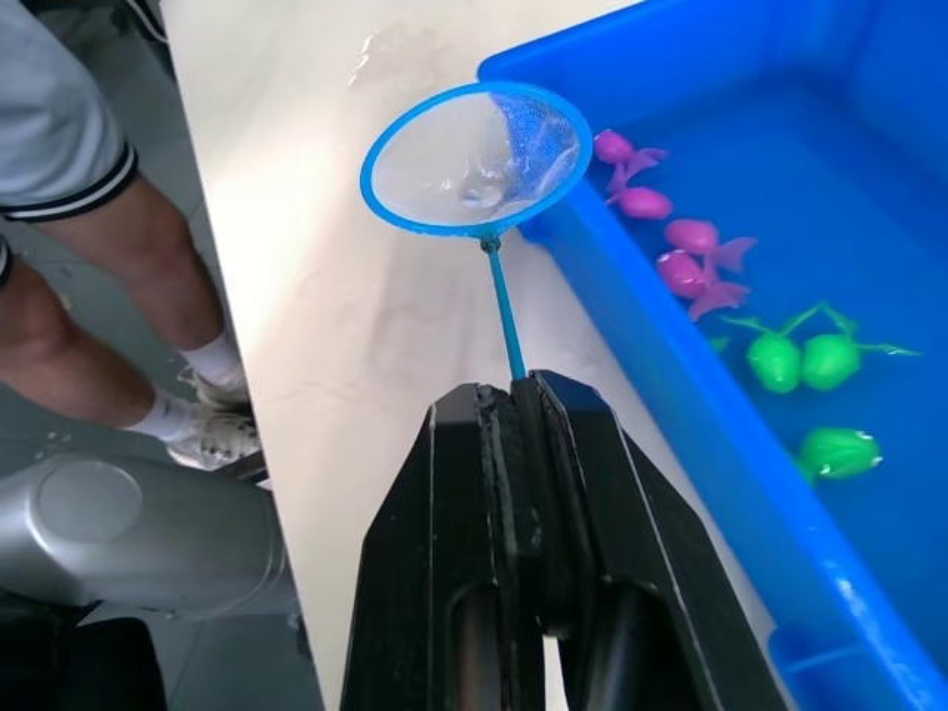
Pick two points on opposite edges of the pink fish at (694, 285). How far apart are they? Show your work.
True size ≈ 3.4 cm
Edges: (658, 258), (724, 307)
Size in pixels = √((724 - 658)² + (307 - 258)²) = 82 px
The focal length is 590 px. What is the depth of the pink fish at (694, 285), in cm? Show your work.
Distance from the camera = focal length · true size / size in pixels = 590 · 3.4 / 82 = 24.5 cm
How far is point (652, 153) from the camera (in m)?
0.283
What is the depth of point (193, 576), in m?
0.368
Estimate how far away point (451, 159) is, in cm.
19.5
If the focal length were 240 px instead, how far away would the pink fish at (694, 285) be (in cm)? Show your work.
Distance from the camera = focal length · true size / size in pixels = 240 · 3.4 / 82 = 10.0 cm
